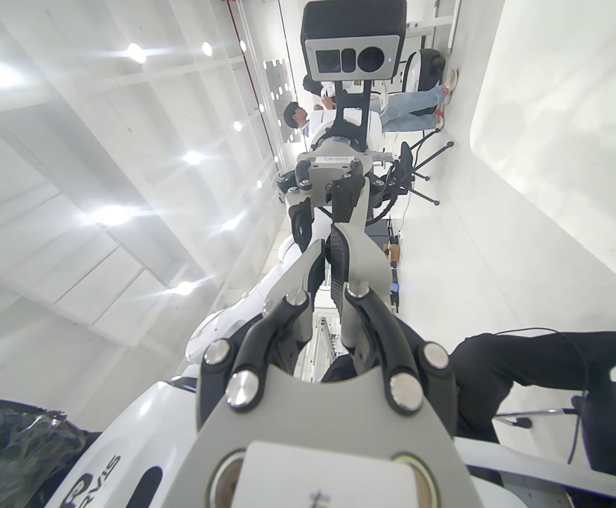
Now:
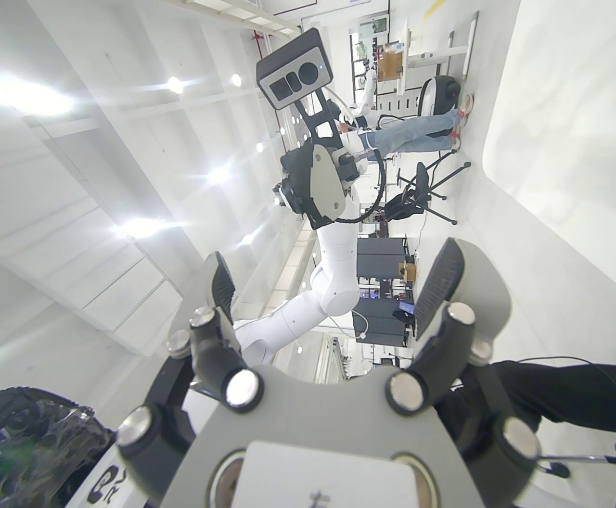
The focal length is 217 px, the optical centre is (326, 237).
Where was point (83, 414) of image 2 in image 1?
[53, 420]
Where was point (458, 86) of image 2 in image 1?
[443, 60]
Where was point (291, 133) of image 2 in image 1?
[271, 110]
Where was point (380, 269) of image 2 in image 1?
hidden
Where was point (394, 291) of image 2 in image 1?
hidden
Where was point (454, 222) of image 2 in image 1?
[436, 202]
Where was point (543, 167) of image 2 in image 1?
[533, 144]
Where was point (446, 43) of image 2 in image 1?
[432, 12]
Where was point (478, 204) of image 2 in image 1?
[460, 184]
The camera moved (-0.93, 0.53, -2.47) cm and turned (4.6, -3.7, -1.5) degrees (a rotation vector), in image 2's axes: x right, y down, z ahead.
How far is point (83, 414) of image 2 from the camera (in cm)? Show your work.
In image 1: (53, 420)
Lens distortion: too large to triangulate
Depth ≈ 40.7 cm
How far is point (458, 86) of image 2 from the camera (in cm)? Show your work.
In image 1: (443, 60)
Lens distortion: small
Without the rotation = (443, 60) rotated by (-4.6, 3.7, 1.5) degrees = (458, 85)
Disparity in y = 85 - 86 = -1 px, too small to triangulate
Depth ≈ 217.8 cm
